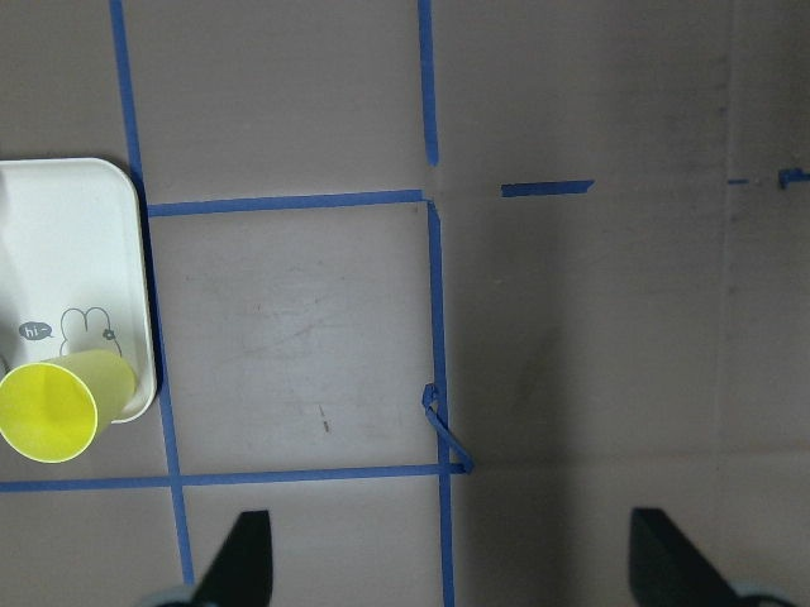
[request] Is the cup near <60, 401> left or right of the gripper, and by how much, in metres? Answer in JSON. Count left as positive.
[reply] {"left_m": 0.299}
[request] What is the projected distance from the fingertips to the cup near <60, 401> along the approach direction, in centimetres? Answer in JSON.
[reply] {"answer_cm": 31.7}
